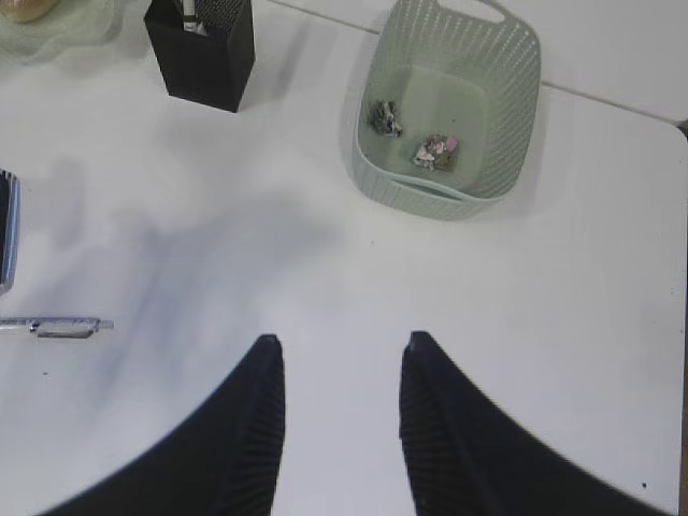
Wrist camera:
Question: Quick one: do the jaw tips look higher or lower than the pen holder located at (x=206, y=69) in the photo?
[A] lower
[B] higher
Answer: A

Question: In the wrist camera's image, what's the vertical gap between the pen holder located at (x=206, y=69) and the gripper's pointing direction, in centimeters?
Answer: Up 1.2 cm

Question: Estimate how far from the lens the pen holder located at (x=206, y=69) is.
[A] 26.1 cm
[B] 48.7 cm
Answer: B

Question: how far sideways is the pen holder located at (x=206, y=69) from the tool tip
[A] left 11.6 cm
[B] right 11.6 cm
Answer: A

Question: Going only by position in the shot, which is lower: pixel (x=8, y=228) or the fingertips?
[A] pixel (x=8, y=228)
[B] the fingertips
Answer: B

